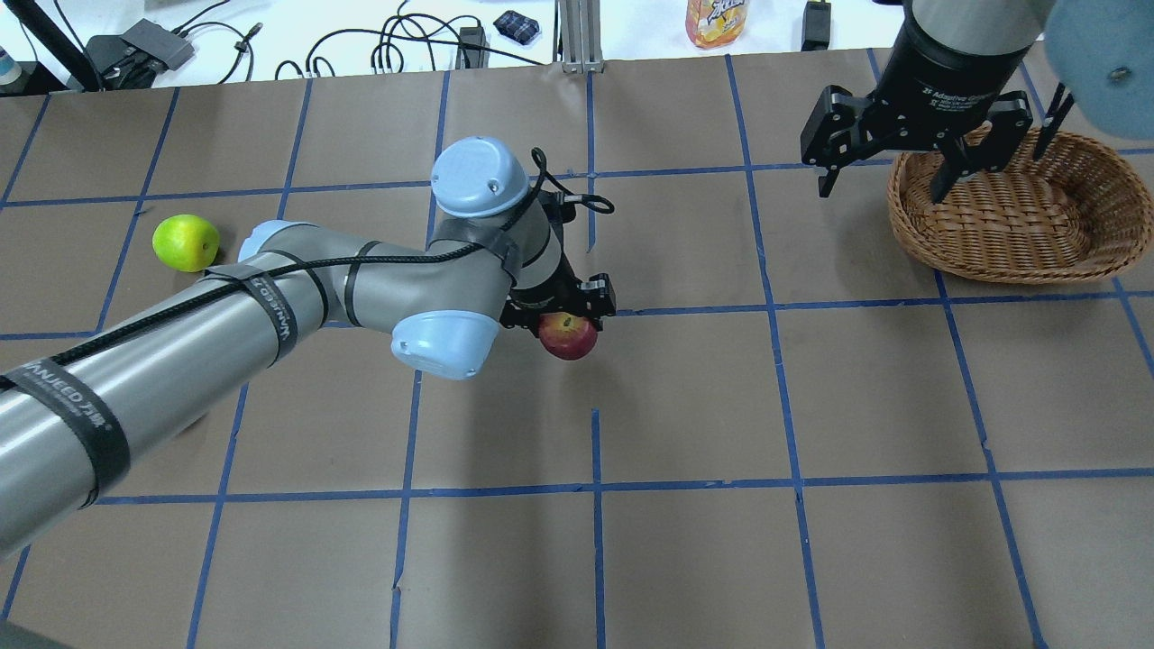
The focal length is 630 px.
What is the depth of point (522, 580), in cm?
74.4
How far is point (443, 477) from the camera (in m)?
0.800
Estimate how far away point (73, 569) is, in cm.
77.9
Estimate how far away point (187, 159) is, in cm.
104.1
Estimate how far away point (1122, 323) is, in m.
0.834
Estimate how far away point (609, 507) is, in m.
0.773
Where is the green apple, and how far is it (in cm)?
(187, 242), 89.5 cm
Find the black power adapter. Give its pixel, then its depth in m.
(473, 48), 1.184 m
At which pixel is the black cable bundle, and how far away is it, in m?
(464, 32), 1.213 m
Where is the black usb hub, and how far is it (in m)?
(133, 59), 1.228 m
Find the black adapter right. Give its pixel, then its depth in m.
(816, 17), 1.176 m
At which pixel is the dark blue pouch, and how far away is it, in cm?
(522, 29), 120.4 cm
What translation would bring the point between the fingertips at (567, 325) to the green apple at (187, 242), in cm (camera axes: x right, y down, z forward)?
-54.1, -11.8, 9.6
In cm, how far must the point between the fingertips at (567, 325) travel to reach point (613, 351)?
9.4
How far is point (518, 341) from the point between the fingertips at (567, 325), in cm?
10.1
